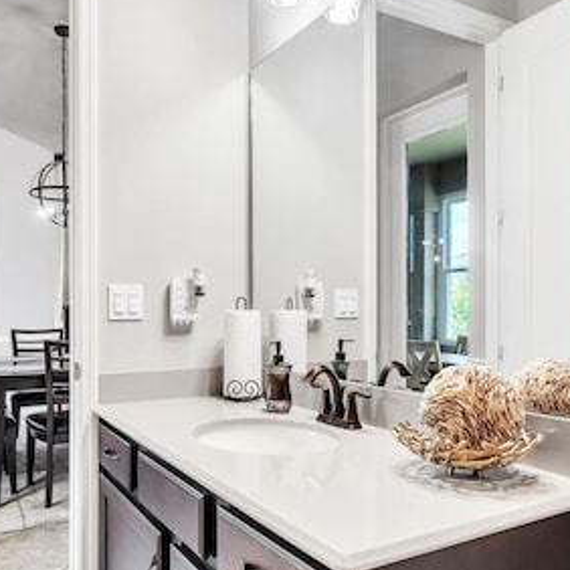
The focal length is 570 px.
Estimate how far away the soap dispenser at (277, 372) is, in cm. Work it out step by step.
Edge pixels: (278, 340), (277, 413)
Physical span ≈ 22.0 cm
Span in pixels = √((278 − 277)² + (413 − 340)²) = 73 px
Depth = focal length × physical span / span in pixels = 570 × 22.0 / 73 = 171.8 cm
